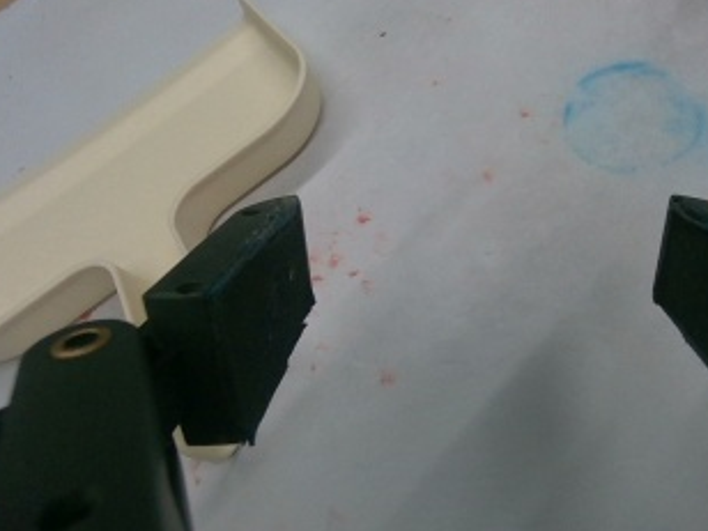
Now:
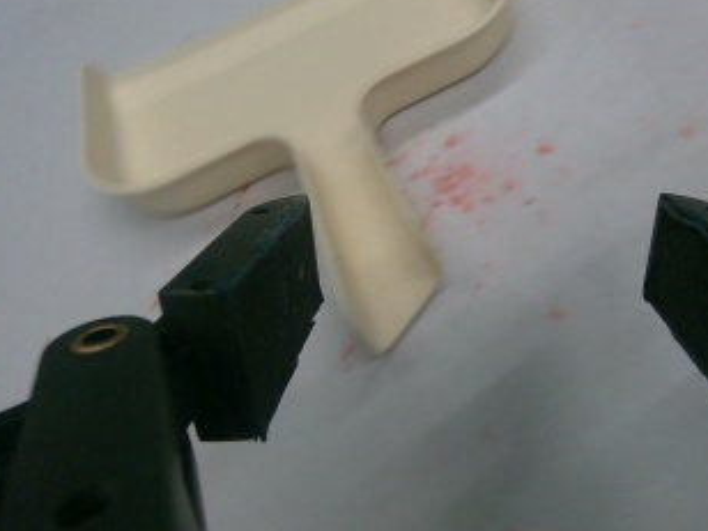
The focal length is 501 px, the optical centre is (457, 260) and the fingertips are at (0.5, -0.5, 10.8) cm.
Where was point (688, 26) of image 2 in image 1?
[478, 76]
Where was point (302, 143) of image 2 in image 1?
[119, 268]
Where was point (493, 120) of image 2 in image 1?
[314, 199]
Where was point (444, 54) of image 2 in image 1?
[256, 145]
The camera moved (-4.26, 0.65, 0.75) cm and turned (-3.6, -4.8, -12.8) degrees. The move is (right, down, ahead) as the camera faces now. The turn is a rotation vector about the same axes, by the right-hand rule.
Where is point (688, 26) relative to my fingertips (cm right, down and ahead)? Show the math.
Match in image 1: (478, 76)
Lens distortion: small
Corrected for the turn = (478, 76) rotated by (3.6, 4.8, 12.8) degrees = (566, 52)
Disparity in x = 566 - 688 = -122 px
Pixels from centre = 566 - 457 = 109 px
Depth = (focal length × move right - pixels from centre × move ahead) / disparity = (501 × (-4.26) - 109 × 0.75) / (-122) = (-2134.26 - 81.75) / (-122) = -2216.01 / (-122) = 18.2 cm
Right of the camera = (x - centre x) × depth / focal length = (688 - 457) × 18.2 / 501 = 8.4 cm
Down from the camera = (y - centre y) × depth / focal length = (26 - 260) × 18.2 / 501 = -8.5 cm
From the fingertips = (right, down, depth) - fingertips = (8.4, -8.5, 18.2) - (0.5, -0.5, 10.8) = (7.9, -8.0, 7.4) cm
If I closed now, would that point be between the fingertips? no
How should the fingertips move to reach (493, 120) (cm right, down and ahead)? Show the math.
Match in image 1: (314, 199)
Lens distortion: small
Corrected for the turn = (314, 199) rotated by (3.6, 4.8, 12.8) degrees = (377, 143)
Disparity in x = 377 - 493 = -116 px
Pixels from centre = 377 - 457 = -80 px
Depth = (focal length × move right - pixels from centre × move ahead) / disparity = (501 × (-4.26) - (-80) × 0.75) / (-116) = (-2134.26 - (-60)) / (-116) = -2074.26 / (-116) = 17.9 cm
Right of the camera = (x - centre x) × depth / focal length = (493 - 457) × 17.9 / 501 = 1.3 cm
Down from the camera = (y - centre y) × depth / focal length = (120 - 260) × 17.9 / 501 = -5.0 cm
From the fingertips = (right, down, depth) - fingertips = (1.3, -5.0, 17.9) - (0.5, -0.5, 10.8) = (0.8, -4.5, 7.1) cm
If I closed now, would that point be between the fingertips? no
